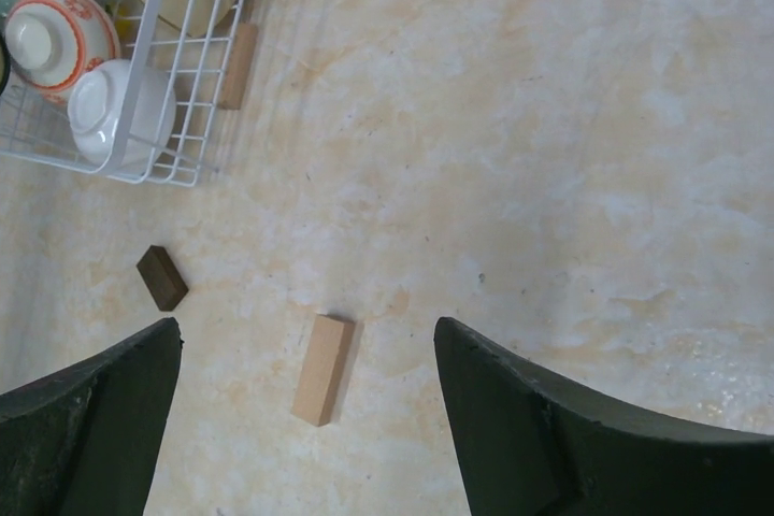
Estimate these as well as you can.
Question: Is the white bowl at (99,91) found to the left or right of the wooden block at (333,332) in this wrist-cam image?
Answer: Left

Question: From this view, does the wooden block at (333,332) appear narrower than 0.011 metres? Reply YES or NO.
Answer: NO

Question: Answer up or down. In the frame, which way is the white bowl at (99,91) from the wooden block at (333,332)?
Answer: Up

